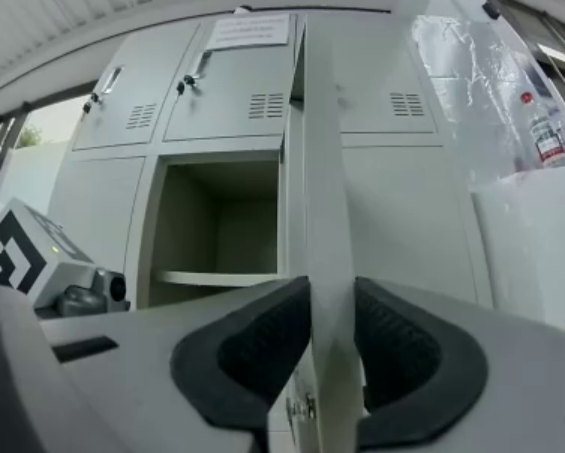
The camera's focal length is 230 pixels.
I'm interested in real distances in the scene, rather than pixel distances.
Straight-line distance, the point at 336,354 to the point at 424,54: 0.73 meters.
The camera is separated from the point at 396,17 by 0.42 meters.
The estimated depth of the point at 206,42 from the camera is 0.47 meters.
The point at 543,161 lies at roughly 0.29 meters from the camera.
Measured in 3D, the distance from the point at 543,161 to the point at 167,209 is 0.84 meters.
